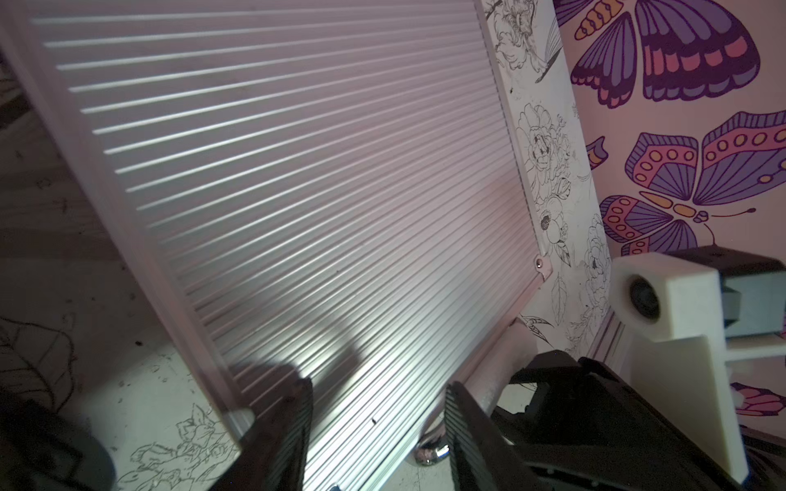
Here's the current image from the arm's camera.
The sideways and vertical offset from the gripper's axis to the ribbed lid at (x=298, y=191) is 29 millimeters to the left and 58 millimeters up.
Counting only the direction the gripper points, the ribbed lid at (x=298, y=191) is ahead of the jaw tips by 33 millimeters.
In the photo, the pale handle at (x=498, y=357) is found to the right of the gripper.
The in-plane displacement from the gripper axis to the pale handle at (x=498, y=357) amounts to 64 millimeters to the right and 34 millimeters down.
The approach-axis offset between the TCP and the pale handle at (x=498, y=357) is 45 millimeters.
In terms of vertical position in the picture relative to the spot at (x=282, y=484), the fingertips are further up.
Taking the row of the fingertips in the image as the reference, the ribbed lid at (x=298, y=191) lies above it.
